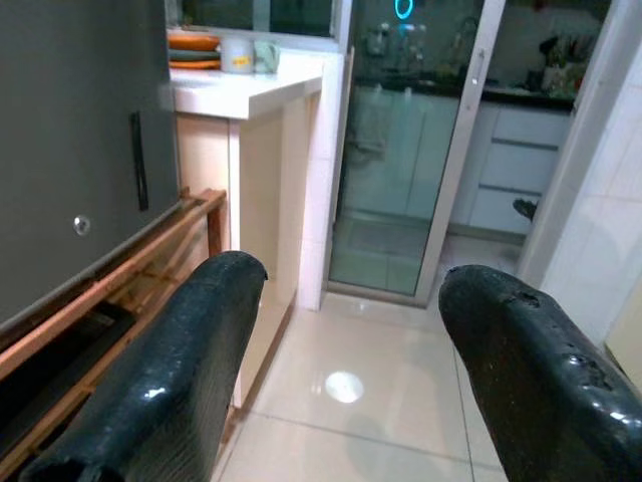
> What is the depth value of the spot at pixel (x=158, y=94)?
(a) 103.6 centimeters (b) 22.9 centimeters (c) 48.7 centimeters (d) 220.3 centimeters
c
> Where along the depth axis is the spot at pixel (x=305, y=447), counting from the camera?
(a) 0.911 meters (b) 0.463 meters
a
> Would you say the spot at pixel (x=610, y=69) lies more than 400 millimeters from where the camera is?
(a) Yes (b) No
a
